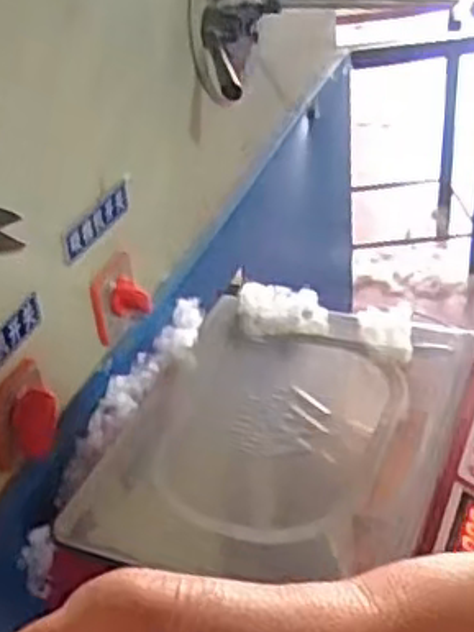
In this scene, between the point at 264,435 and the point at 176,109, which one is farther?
the point at 176,109

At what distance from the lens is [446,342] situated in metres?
0.757

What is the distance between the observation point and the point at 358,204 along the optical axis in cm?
194.6

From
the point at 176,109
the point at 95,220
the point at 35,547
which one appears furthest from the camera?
the point at 176,109

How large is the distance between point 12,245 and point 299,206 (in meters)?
1.073

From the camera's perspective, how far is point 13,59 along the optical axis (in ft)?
1.911

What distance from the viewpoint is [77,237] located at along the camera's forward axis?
2.244ft

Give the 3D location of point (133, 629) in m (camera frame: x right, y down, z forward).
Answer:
(-0.030, 0.088, 0.267)

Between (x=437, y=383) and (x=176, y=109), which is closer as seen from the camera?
(x=437, y=383)

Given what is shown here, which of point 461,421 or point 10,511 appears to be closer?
point 10,511

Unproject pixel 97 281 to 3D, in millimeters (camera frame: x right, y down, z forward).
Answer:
(-111, -28, 727)

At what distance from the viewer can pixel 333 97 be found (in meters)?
1.434

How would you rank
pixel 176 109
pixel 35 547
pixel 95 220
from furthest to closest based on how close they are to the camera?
pixel 176 109 → pixel 95 220 → pixel 35 547

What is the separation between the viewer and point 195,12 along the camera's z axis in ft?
2.701

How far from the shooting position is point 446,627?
279 millimetres

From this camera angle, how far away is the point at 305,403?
0.700m

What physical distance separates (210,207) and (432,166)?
1.699 meters

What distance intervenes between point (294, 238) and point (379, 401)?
3.294 feet

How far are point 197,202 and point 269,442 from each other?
323 mm

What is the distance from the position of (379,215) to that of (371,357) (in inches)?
50.17

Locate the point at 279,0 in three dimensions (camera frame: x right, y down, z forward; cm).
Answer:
(4.2, -30.4, 87.0)

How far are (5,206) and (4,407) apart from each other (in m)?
0.136

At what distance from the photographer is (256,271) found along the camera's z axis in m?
1.699
